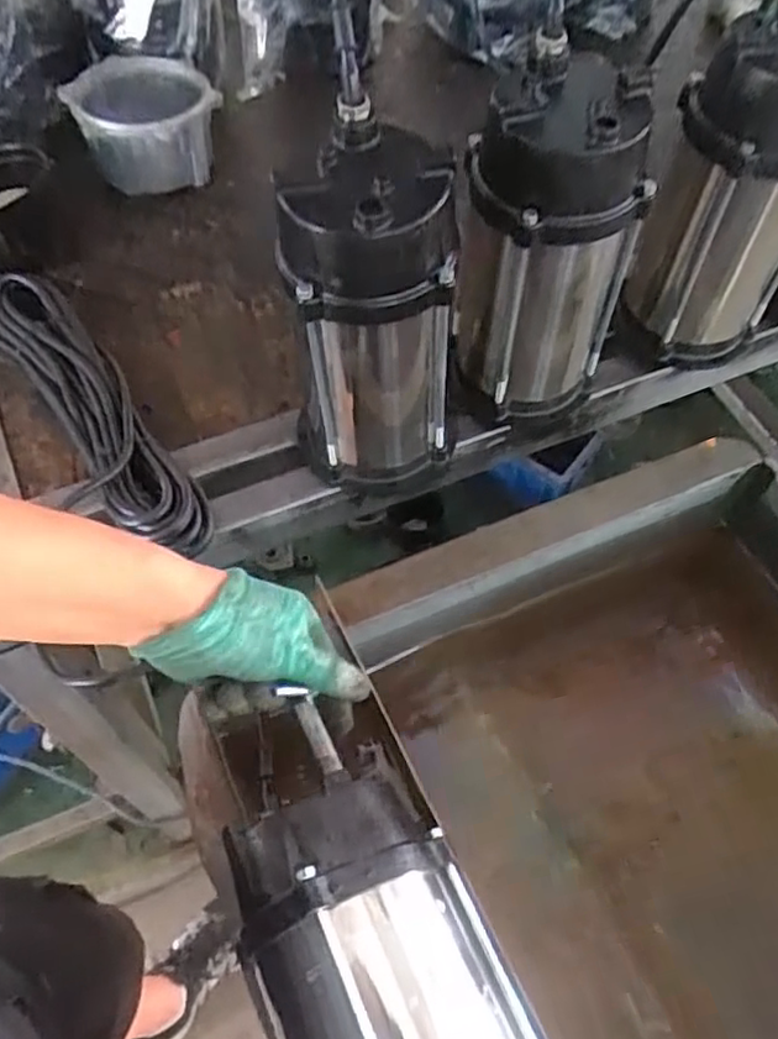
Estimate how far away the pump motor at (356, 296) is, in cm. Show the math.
Endpoints: (365, 99), (365, 492)
Real span: about 30.5 cm
Span in the image = 492 - 99 = 393 px
Focal length: about 780 px
Distance = focal length * real span / span in the image = 780 * 30.5 / 393 = 60.5 cm
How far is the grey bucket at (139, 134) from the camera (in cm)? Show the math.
Endpoints: (58, 96), (220, 96)
Real span: about 18.4 cm
Span in the image = 220 - 58 = 162 px
Distance = focal length * real span / span in the image = 780 * 18.4 / 162 = 88.6 cm
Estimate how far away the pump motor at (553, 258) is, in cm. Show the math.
Endpoints: (565, 53), (539, 420)
Real span: about 29.9 cm
Span in the image = sqrt((565 - 539)^2 + (420 - 53)^2) = 368 px
Distance = focal length * real span / span in the image = 780 * 29.9 / 368 = 63.4 cm
